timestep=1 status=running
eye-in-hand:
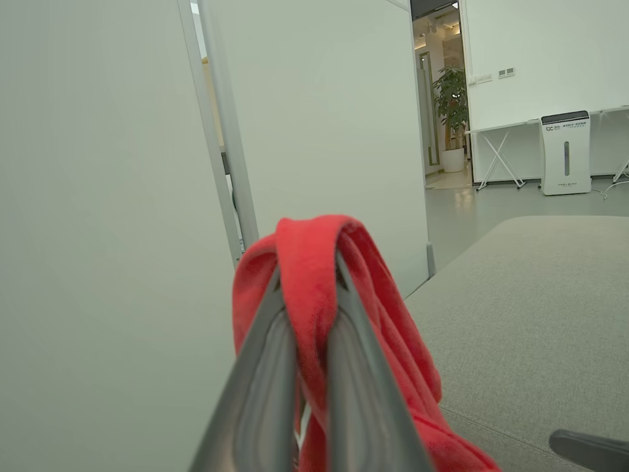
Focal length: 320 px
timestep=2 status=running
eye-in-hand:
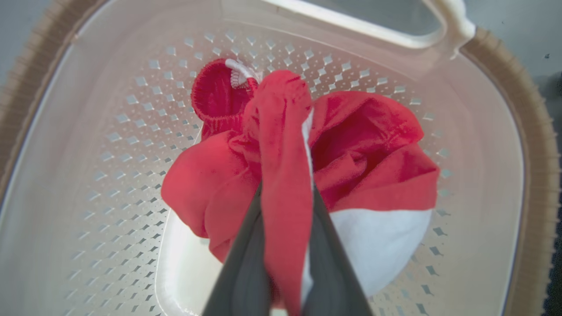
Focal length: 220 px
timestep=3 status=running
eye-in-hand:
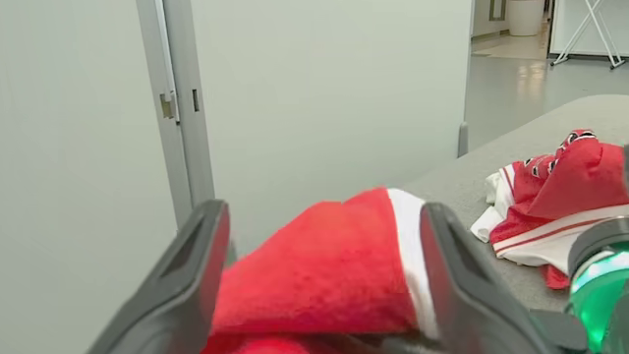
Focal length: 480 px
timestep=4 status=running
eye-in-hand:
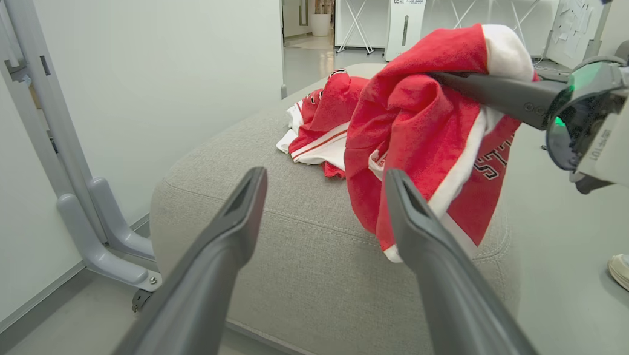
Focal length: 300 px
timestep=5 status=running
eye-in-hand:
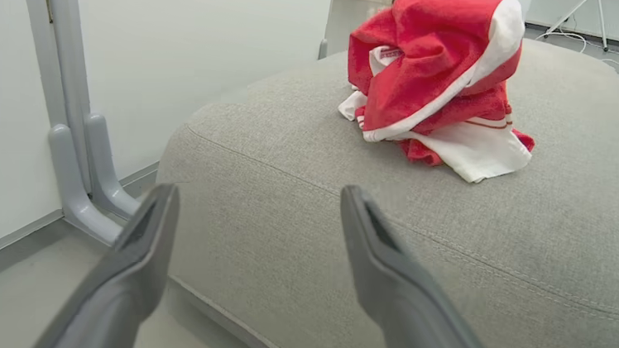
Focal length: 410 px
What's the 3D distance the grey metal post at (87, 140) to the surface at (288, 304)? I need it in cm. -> 46
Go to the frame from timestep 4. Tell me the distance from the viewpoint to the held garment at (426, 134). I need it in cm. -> 17
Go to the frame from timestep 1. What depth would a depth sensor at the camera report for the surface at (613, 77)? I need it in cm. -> 263
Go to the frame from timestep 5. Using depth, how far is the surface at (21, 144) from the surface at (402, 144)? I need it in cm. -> 53
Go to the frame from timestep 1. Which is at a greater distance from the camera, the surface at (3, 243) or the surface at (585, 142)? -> surface at (585, 142)
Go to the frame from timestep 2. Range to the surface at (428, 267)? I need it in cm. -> 13
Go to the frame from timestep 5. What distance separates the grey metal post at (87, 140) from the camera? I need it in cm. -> 63
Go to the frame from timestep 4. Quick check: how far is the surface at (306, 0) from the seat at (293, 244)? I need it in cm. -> 503
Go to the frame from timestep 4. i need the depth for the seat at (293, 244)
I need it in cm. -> 36
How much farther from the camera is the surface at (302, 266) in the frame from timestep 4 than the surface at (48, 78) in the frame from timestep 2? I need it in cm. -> 27
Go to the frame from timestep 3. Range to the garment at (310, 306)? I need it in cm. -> 12
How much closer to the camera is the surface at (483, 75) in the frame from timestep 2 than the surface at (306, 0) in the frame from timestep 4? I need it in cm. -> 442
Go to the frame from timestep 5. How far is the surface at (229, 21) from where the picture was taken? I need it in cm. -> 88
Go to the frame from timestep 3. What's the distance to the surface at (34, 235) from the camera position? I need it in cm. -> 57
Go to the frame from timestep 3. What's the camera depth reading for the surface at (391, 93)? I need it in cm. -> 109
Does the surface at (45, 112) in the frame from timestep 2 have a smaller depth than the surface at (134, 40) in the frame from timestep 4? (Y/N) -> Y
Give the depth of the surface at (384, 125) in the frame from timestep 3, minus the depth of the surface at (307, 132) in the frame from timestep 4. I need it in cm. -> 68
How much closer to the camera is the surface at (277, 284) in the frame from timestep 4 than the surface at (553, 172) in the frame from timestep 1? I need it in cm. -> 241
